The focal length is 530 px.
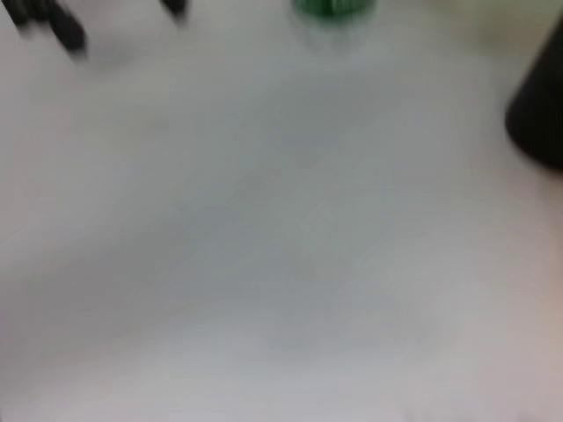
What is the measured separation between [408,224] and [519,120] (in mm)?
99

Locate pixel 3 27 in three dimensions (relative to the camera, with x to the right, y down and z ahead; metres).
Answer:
(-0.223, -0.146, 0.423)

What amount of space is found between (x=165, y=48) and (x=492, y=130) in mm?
244

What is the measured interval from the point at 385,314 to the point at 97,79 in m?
0.265

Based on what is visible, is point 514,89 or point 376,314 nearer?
point 376,314

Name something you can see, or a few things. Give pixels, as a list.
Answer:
- pen holder [541,123]

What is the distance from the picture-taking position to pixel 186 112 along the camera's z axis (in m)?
0.375

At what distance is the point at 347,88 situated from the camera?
38.2 cm

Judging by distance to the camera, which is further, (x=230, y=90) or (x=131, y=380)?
(x=230, y=90)

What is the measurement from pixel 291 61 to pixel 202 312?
198mm

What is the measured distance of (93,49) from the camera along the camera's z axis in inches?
15.98

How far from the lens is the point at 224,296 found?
0.308m

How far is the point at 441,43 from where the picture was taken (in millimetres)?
401

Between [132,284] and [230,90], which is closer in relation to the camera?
[132,284]

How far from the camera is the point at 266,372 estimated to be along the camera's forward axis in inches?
11.33

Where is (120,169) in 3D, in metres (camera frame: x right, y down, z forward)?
(-0.110, -0.028, 0.354)

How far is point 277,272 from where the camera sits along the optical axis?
0.314m

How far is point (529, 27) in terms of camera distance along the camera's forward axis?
395 millimetres
